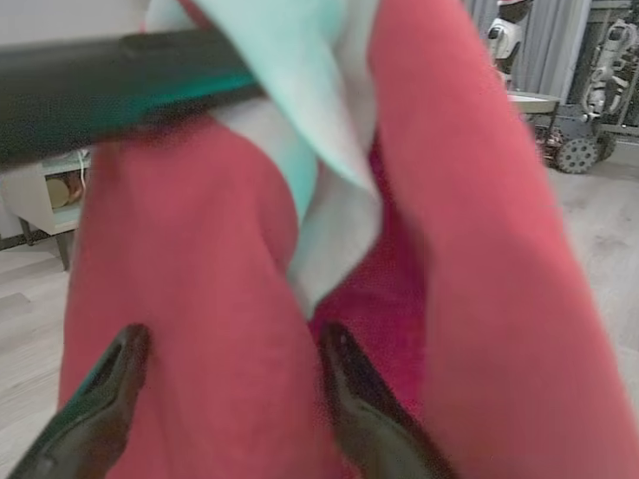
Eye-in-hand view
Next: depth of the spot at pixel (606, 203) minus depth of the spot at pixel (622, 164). About -0.89 m
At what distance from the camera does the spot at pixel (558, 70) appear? About 3.29 m
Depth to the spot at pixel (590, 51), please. About 3.29 m
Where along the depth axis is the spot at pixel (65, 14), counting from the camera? About 1.38 m
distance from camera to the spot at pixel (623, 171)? About 2.93 m
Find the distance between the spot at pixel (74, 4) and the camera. About 1.39 m
